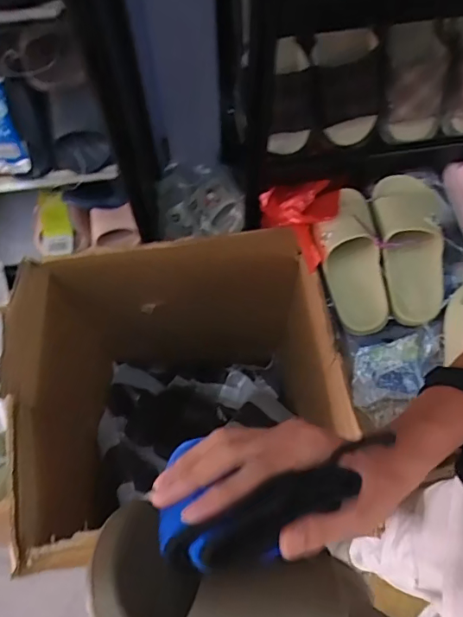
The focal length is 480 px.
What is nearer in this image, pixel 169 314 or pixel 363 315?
pixel 363 315

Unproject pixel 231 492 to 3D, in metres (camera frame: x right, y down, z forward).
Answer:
(0.000, 0.103, 0.271)

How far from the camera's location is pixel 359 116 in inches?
29.35

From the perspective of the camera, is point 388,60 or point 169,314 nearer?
point 388,60

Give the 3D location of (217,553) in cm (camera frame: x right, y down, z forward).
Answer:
(-0.8, 13.0, 25.6)

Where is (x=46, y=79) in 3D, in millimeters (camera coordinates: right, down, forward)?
(-250, -308, 649)

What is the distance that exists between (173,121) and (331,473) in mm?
855

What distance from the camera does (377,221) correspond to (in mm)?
777

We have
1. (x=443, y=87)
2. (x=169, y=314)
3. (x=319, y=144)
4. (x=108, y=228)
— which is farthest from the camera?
(x=169, y=314)

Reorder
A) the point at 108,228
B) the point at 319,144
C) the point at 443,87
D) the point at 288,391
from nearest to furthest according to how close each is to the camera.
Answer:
the point at 443,87 → the point at 319,144 → the point at 108,228 → the point at 288,391

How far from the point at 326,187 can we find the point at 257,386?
2.195ft

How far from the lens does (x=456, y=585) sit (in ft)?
1.661

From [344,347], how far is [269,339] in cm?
55.1

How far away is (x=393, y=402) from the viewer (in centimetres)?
74.1

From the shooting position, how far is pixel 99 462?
1.041m

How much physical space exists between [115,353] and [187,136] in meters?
0.646

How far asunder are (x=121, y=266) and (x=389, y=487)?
63.7cm

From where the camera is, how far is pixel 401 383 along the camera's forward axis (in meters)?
0.741

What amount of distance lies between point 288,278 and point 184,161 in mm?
341

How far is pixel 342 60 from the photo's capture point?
2.366 ft

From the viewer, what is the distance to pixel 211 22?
783 mm

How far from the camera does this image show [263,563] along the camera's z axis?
10.57 inches

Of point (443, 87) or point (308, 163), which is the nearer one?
point (443, 87)
